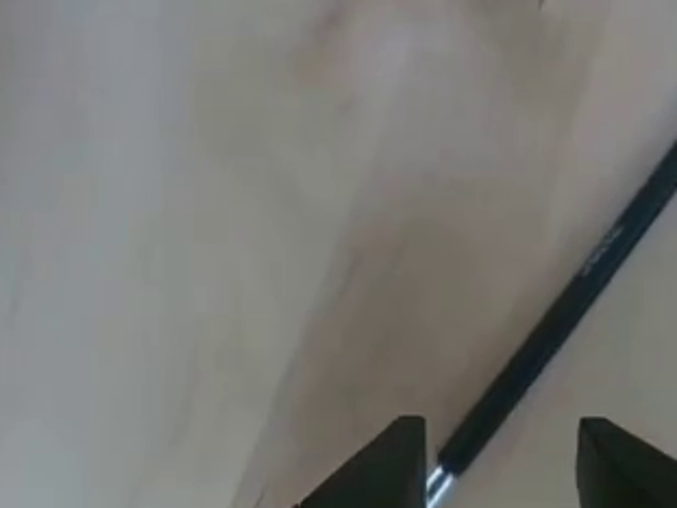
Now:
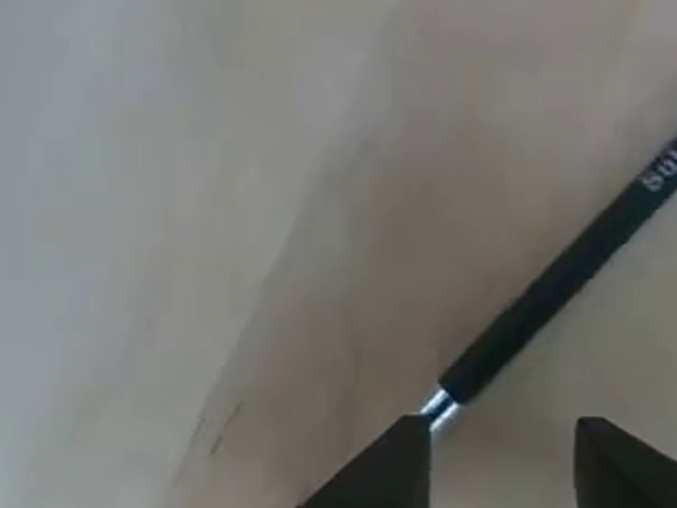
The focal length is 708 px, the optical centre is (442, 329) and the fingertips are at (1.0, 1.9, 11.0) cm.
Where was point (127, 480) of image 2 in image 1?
out of view
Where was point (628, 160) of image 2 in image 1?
[570, 257]
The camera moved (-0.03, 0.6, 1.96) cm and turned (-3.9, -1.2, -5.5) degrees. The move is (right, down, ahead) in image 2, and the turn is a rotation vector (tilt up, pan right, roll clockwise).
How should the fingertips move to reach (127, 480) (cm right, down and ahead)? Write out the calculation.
Match in image 1: out of view, so can't triangulate
Depth: about 11.4 cm
Right of the camera = (x - centre x) * depth / focal length = (127 - 442) * 11.4 / 708 = -5.1 cm
Down from the camera = (y - centre y) * depth / focal length = (480 - 329) * 11.4 / 708 = 2.4 cm
From the fingertips = (right, down, depth) - fingertips = (-5.1, 2.4, 11.4) - (1.0, 1.9, 11.0) = (-6.1, 0.5, 0.4) cm
Between the fingers? no
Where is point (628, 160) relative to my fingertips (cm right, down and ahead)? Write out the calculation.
Match in image 1: (570, 257)
Lens distortion: small
Corrected for the turn = (570, 257) rotated by (3.9, 1.2, 5.5) degrees = (595, 221)
Shift in y = 221 - 160 = 61 px
Pixels from centre = 221 - 329 = -108 px
Depth = (focal length * move down - pixels from centre * move ahead) / shift = (708 * 0.6 - (-108) * 1.96) / 61 = (424.8 - (-211.68)) / 61 = 636.48 / 61 = 10.4 cm
Right of the camera = (x - centre x) * depth / focal length = (628 - 442) * 10.4 / 708 = 2.7 cm
Down from the camera = (y - centre y) * depth / focal length = (160 - 329) * 10.4 / 708 = -2.5 cm
From the fingertips = (right, down, depth) - fingertips = (2.7, -2.5, 10.4) - (1.0, 1.9, 11.0) = (1.7, -4.4, -0.6) cm
Between the fingers? no
